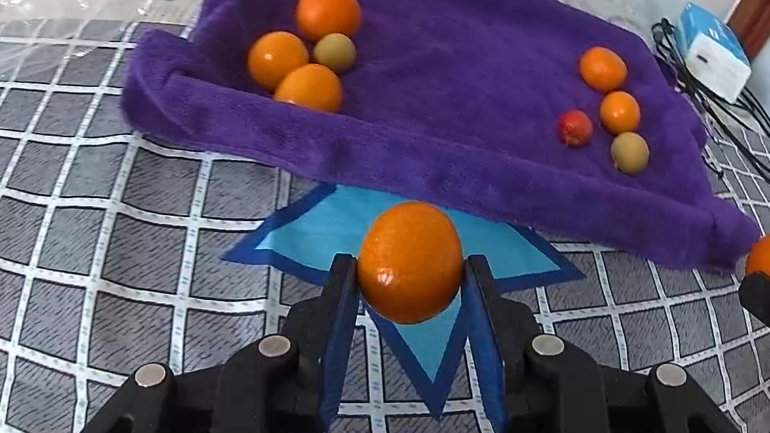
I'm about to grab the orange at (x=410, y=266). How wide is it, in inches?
roughly 1.1 in
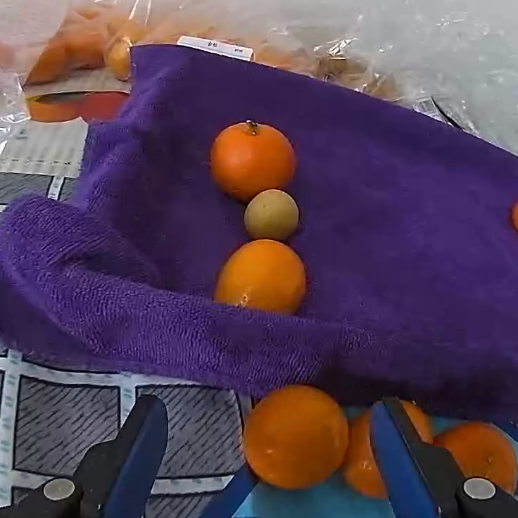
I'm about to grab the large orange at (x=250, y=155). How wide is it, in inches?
roughly 1.6 in
